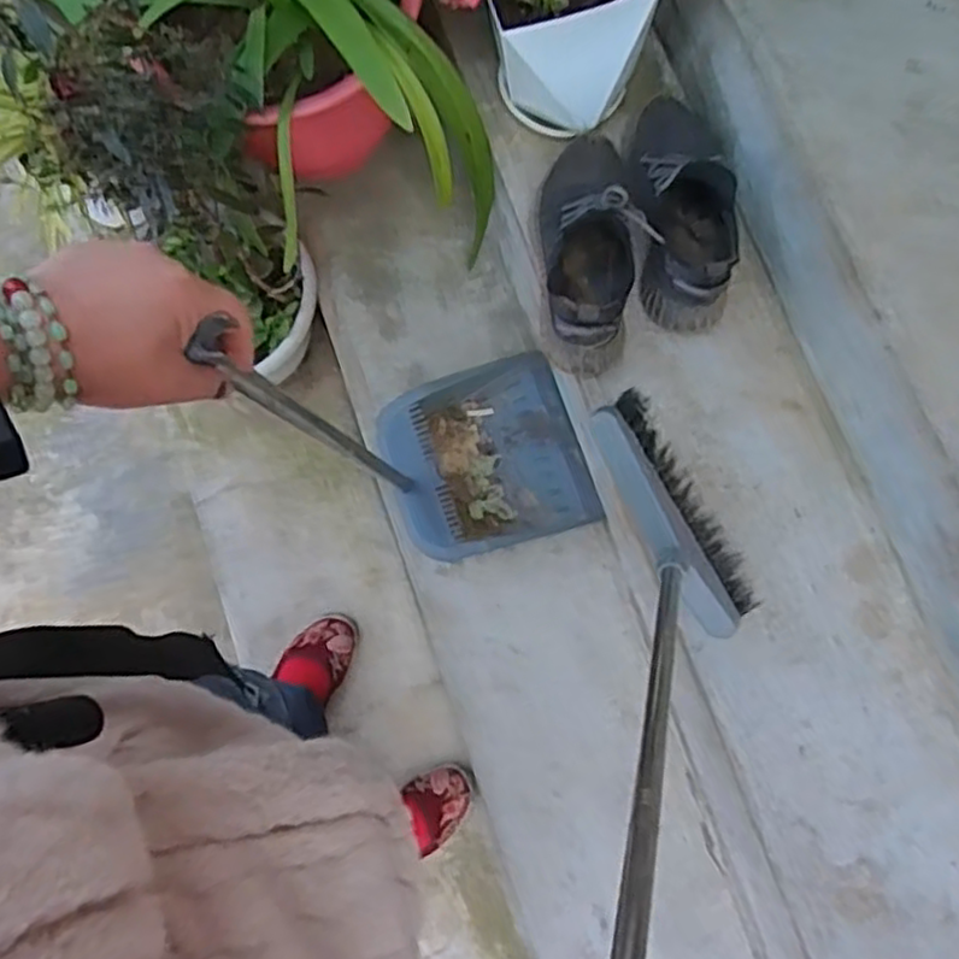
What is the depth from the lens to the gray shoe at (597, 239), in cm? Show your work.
Edge pixels: (584, 134), (599, 374)
Physical span parallel to the image plane: about 26.4 cm
Apparent span = sqrt((599 - 584)^2 + (374 - 134)^2) = 240 px
Focal length: about 810 px
Depth = focal length * physical span / apparent span = 810 * 26.4 / 240 = 89.1 cm
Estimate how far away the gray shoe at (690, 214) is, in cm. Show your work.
Edge pixels: (673, 97), (697, 331)
Physical span parallel to the image plane: about 25.7 cm
Apparent span = sqrt((697 - 673)^2 + (331 - 97)^2) = 235 px
Depth = focal length * physical span / apparent span = 810 * 25.7 / 235 = 88.6 cm
